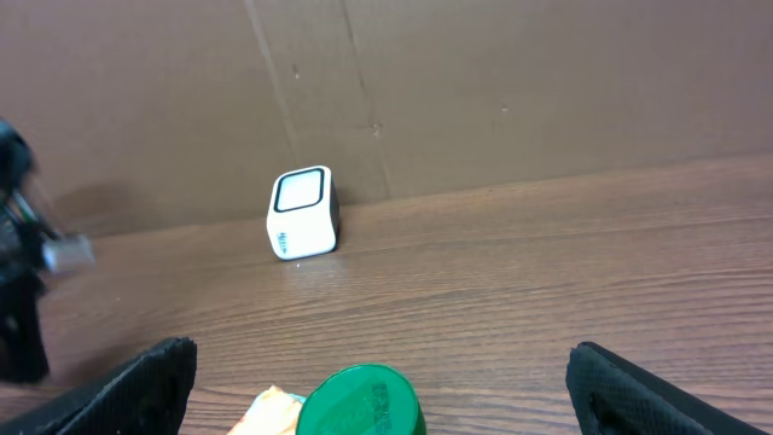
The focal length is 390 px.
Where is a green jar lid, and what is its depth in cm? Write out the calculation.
Location: (364, 402)
Opposite edges: (307, 399), (417, 399)
Size in pixels = 417 − 307 = 110 px
Actual size ≈ 6.1 cm
Distance = focal length × actual size ÷ size in pixels = 390 × 6.1 ÷ 110 = 21.6 cm
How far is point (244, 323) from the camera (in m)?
0.435
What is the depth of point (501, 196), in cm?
57.0
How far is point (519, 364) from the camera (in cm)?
30.3
